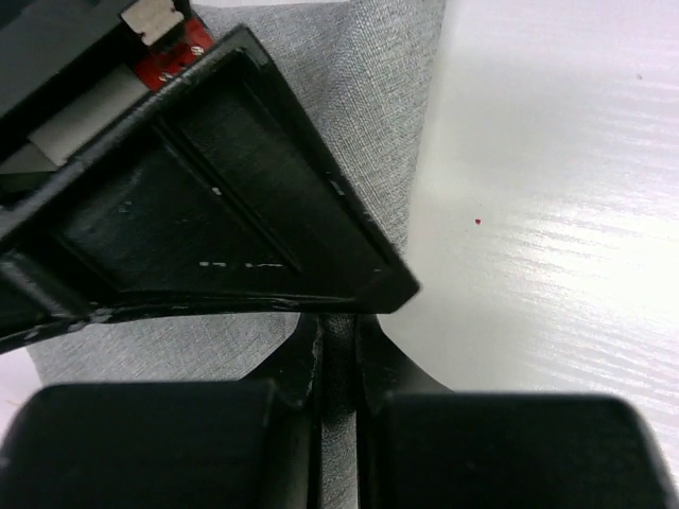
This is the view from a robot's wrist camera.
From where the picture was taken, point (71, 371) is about 20.8 cm away.
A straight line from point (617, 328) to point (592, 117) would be 7.3 cm long.
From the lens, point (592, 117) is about 14.4 cm away.
